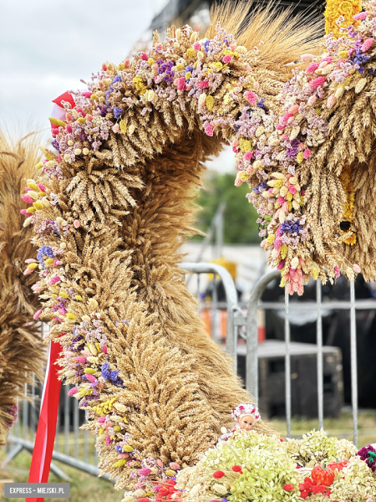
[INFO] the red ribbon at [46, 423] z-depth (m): 2.28
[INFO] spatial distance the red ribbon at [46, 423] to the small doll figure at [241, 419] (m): 0.65
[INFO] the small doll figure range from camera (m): 1.99
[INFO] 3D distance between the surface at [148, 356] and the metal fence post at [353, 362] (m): 1.07
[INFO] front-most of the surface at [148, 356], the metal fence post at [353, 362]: surface at [148, 356]
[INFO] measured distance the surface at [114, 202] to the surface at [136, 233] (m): 0.13
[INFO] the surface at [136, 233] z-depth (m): 2.20
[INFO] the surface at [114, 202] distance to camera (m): 2.13
